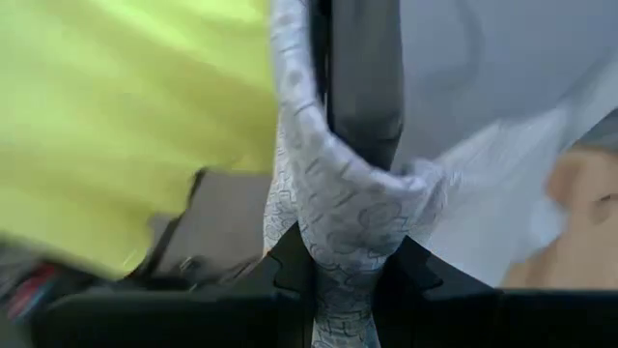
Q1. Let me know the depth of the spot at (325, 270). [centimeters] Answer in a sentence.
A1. The spot at (325, 270) sits 7.7 cm from the camera.

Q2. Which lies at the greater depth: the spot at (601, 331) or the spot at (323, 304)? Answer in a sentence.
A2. Out of the spot at (601, 331) and the spot at (323, 304), the one further from the camera is the spot at (323, 304).

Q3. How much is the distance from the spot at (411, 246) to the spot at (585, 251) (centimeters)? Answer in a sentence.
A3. The 3D distance between the spot at (411, 246) and the spot at (585, 251) comes to 45.0 cm.

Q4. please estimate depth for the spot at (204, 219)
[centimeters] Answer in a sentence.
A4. Relative to the camera, the spot at (204, 219) sits at a depth of 153.7 cm.

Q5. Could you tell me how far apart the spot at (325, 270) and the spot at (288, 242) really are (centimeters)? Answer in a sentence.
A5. Measured point to point, the spot at (325, 270) and the spot at (288, 242) are 1.2 cm apart.

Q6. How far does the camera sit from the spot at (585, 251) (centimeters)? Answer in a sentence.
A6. The estimated depth of the spot at (585, 251) from the camera is 38.7 cm.

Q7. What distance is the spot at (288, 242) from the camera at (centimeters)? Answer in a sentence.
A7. The spot at (288, 242) lies at roughly 8.0 cm from the camera.

